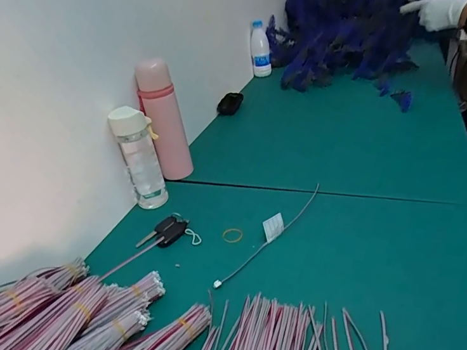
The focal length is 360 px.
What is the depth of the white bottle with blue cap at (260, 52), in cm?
122.3
